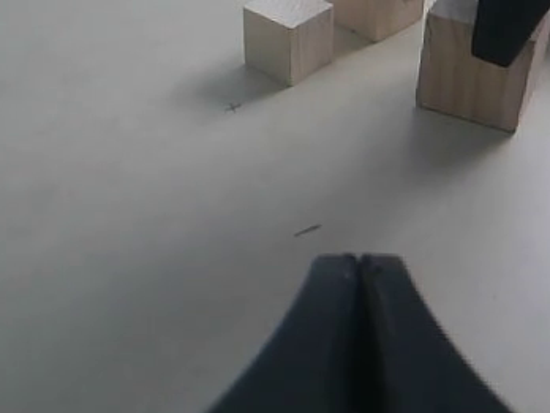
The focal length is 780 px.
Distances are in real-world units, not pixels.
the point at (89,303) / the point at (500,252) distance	172 millimeters
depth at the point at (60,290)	334 millimeters
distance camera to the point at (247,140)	398 millimeters
